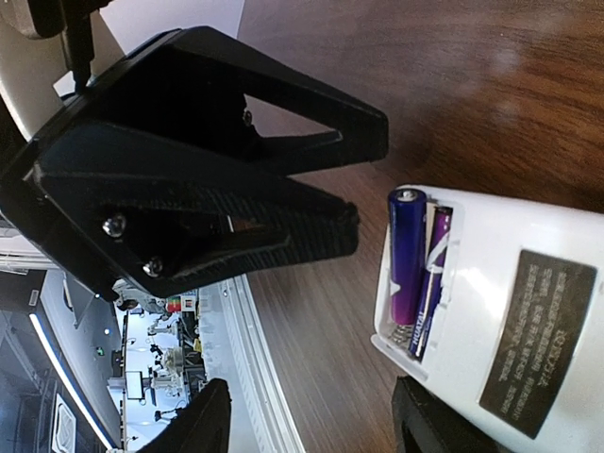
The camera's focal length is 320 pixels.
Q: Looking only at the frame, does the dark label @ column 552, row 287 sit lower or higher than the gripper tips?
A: higher
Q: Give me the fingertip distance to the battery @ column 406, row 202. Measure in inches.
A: 2.6 in
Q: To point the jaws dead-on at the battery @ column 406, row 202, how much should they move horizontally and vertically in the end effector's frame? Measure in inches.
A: right 0.9 in, up 2.4 in
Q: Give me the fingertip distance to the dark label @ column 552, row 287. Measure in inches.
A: 3.0 in
